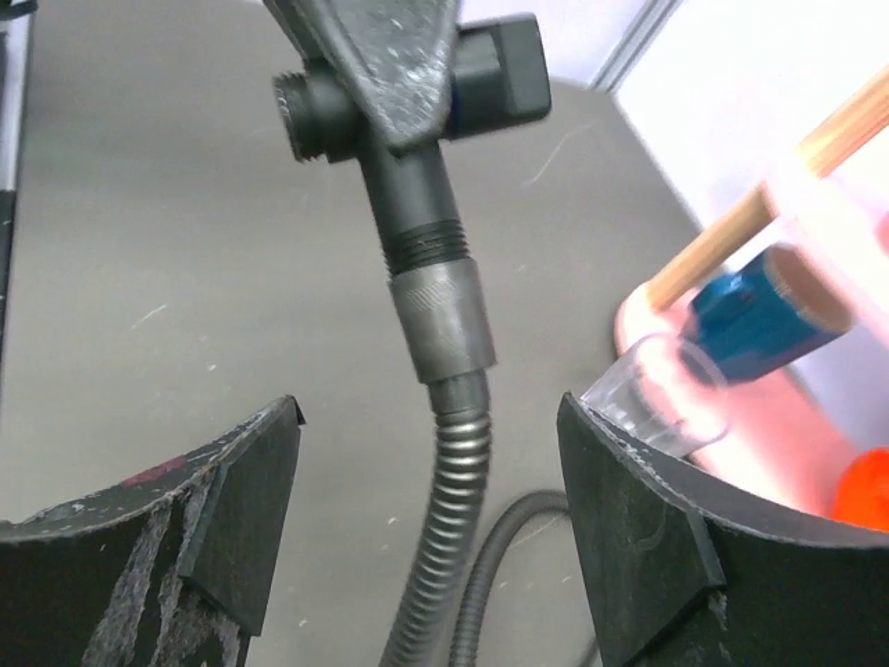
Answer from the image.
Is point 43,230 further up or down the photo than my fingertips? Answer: Up.
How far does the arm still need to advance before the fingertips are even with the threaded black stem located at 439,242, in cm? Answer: Roughly 1.8 cm.
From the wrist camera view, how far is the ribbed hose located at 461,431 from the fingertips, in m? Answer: Roughly 0.021 m.
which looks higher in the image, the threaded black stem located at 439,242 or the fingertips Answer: The threaded black stem located at 439,242.
